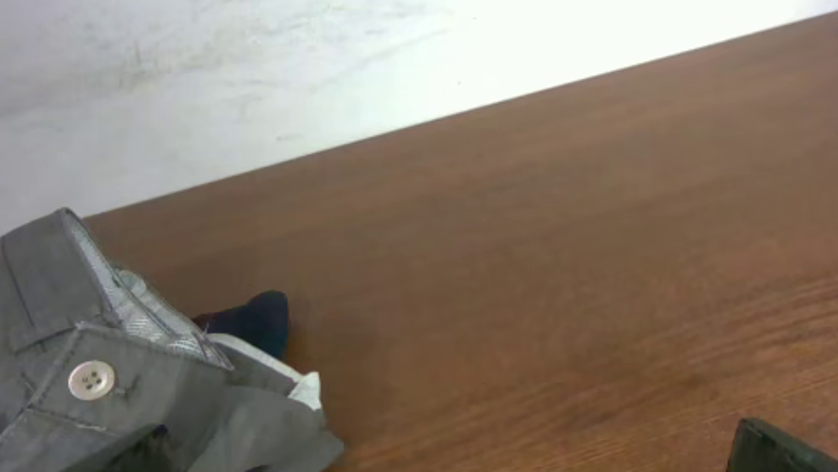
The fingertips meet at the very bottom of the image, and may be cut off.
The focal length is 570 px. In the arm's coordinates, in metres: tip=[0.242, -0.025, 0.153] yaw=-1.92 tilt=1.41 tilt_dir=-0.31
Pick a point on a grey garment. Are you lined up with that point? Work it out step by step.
Grey garment: pixel (25, 311)
Where the gripper would land if lowered straight down: below the picture
Offset right in the picture ~ -0.239 m
Offset up in the picture ~ 0.159 m
Picture right, in the arm's axes = (cos(yaw), sin(yaw)) = (cos(-1.92), sin(-1.92)) = (-0.342, -0.940)
Picture up, in the arm's axes = (-sin(yaw), cos(yaw)) = (0.940, -0.342)
Move = offset right * picture right + offset up * picture up = -0.239 * (-0.342, -0.940) + 0.159 * (0.940, -0.342) = (0.231, 0.170) m
Target = tip + move = (0.242, -0.025) + (0.231, 0.170) = (0.473, 0.145) m
Length of the move = sqrt(0.231**2 + 0.170**2) = 0.287 m
Lined up (within 0.02 m)? 0.287 >= 0.02, so no
